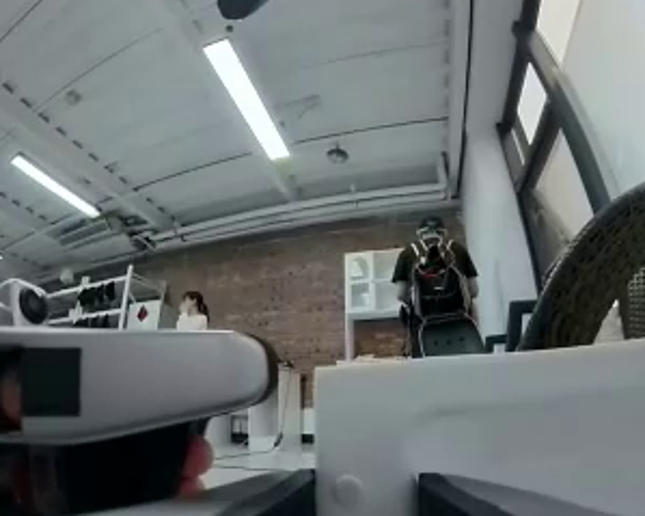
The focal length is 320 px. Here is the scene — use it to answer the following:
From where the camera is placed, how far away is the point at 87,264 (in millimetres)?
4927

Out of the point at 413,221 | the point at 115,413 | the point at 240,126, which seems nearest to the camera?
the point at 115,413

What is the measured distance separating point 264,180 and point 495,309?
281.8 centimetres

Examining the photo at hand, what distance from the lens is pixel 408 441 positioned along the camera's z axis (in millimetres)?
90

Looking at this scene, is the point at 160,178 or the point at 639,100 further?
the point at 160,178

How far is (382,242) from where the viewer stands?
3.577 metres

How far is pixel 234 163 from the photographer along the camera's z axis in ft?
11.640

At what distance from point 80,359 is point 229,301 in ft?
13.185

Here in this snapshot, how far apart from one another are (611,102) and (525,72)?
1.168 meters

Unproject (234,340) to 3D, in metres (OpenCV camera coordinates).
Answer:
(-0.028, 0.025, 0.100)

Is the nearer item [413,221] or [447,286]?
[447,286]

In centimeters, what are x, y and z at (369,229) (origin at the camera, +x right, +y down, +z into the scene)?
(53.2, -32.6, 370.6)

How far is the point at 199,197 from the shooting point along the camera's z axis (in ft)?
13.378

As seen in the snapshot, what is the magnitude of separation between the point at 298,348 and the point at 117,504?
3.407m

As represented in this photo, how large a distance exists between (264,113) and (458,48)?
1498 millimetres

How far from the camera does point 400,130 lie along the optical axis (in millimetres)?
3071

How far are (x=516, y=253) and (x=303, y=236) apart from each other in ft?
8.201

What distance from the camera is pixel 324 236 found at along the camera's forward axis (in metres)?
3.863

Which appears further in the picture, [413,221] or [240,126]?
[413,221]

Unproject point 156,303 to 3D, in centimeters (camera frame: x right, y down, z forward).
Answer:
(-191.2, 46.8, 359.1)

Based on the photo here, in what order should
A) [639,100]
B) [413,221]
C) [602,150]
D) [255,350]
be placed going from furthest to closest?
[413,221] → [602,150] → [639,100] → [255,350]

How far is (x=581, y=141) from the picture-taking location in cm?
123.3

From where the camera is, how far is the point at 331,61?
246.6 cm
